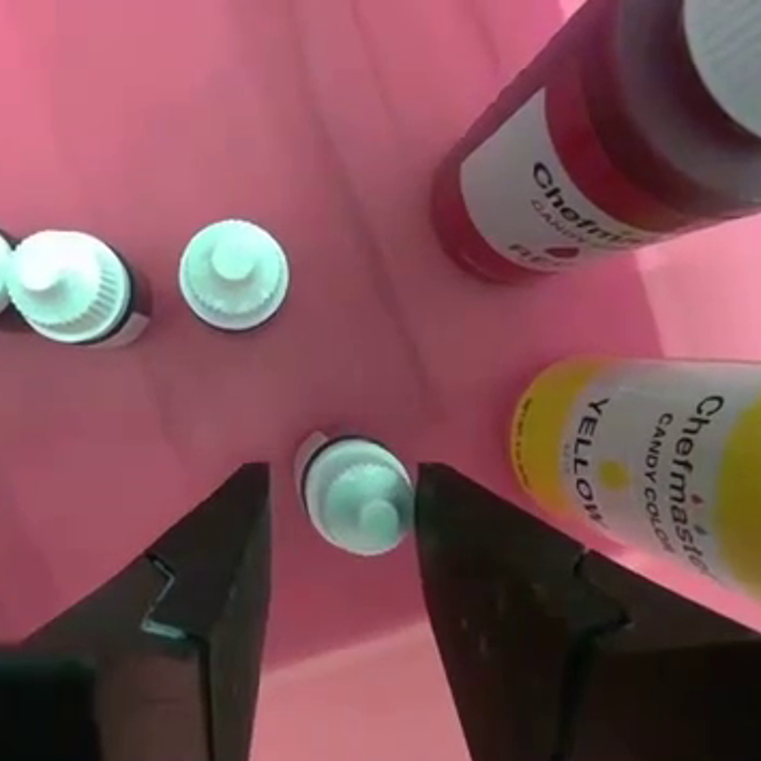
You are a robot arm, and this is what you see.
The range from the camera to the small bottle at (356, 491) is 10.2 centimeters.
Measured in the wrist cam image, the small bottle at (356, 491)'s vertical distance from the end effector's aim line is 0.5 centimeters up.
